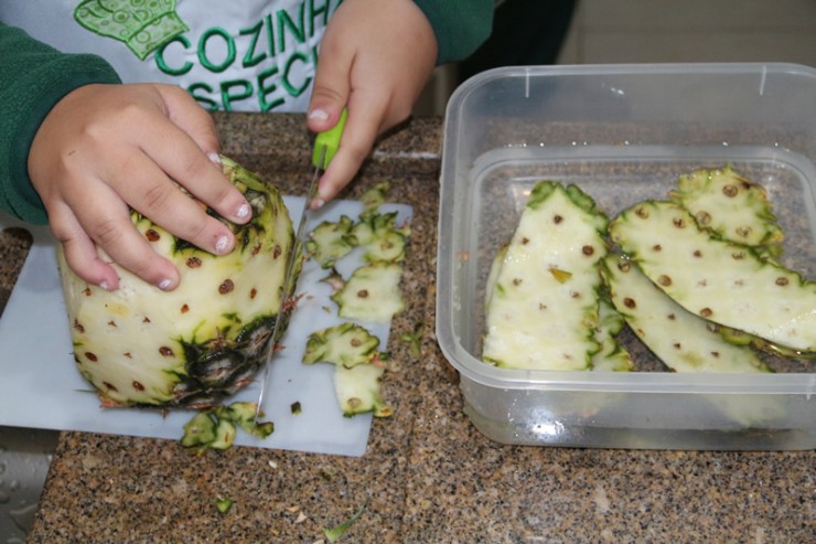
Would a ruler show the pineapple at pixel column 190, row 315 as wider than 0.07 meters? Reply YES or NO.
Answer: YES
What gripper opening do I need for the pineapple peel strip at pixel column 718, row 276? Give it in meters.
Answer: 0.039 meters
